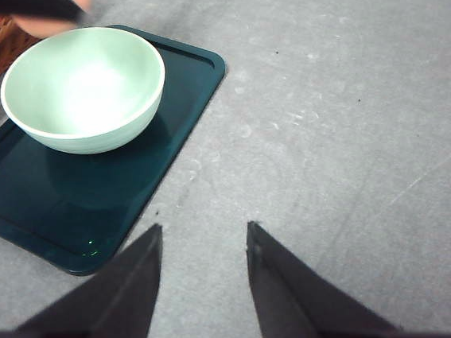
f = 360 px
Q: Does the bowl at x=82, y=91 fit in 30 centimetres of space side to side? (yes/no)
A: yes
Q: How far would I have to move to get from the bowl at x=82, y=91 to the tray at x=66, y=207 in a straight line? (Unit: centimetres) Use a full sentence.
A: From the bowl at x=82, y=91 to the tray at x=66, y=207 it is 11.6 centimetres.
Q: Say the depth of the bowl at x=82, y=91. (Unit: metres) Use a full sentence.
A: The distance between the lens and the bowl at x=82, y=91 is 0.351 metres.
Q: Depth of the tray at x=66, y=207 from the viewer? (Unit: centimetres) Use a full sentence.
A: Seen from the camera, the tray at x=66, y=207 lies at a depth of 29.7 centimetres.
